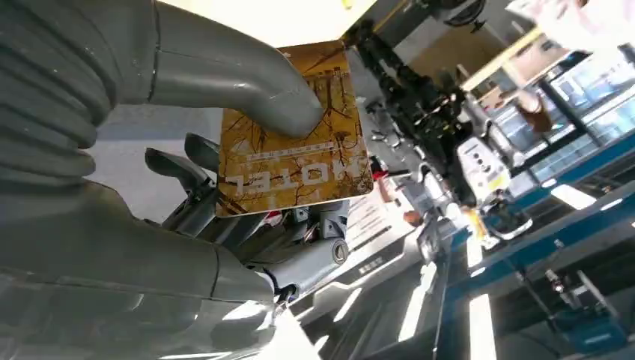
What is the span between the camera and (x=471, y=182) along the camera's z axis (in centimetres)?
193.6

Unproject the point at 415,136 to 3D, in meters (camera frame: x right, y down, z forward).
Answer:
(0.630, -0.298, 2.103)

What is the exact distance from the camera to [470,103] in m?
2.15

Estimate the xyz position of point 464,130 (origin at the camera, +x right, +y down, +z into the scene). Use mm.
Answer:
(944, -339, 2080)

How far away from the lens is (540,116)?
3.77m

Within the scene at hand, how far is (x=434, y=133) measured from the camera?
2.06 metres

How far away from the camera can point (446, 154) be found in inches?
80.23

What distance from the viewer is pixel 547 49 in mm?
2410

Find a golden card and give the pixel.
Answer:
(299,150)

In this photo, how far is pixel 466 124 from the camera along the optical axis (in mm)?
2094

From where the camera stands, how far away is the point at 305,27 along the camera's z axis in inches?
22.26
